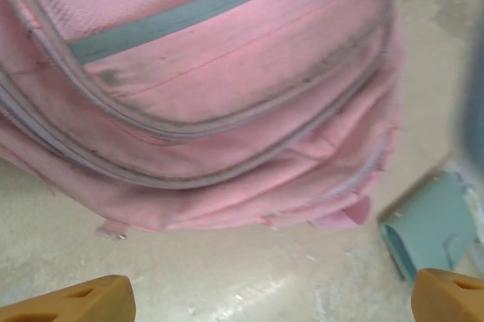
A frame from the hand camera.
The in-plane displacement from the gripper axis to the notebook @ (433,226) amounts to 15.7 centimetres to the right and 12.6 centimetres down.
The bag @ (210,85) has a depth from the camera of 15.7 centimetres.
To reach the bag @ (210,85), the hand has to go left.
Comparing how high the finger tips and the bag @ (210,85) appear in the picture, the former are lower.
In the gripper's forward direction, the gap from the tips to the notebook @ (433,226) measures 19.7 centimetres.
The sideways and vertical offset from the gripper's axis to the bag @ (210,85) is 2.7 centimetres to the left and 3.5 centimetres up.
